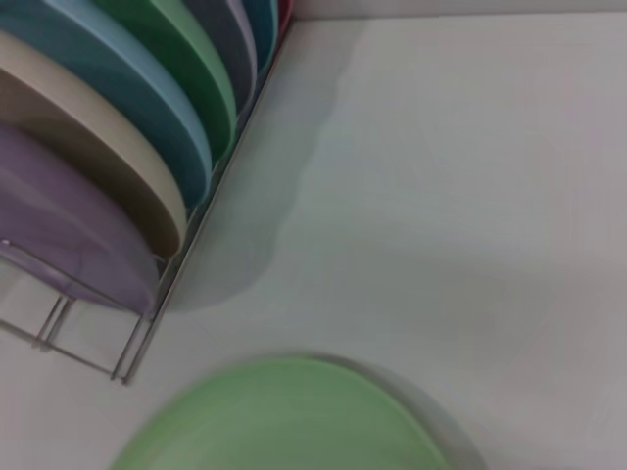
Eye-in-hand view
Q: How far do you reckon point (458, 221) is from point (367, 372), in cm? Just the number.
A: 9.0
Q: What distance is point (87, 396) from the camera at, in cm? Just the number.
A: 35.3
Q: I want to know how far point (121, 274) is from the camera. I need it in cm. Just the number.
A: 29.1
Q: Quick check: how far is point (87, 396) from point (528, 286), in cm? Just the number.
A: 25.6
Q: What's the distance from my viewpoint to point (528, 286), in cm? Just the number.
A: 27.3
Q: From the camera, how far is point (458, 221), in cm? Just the number.
A: 30.6
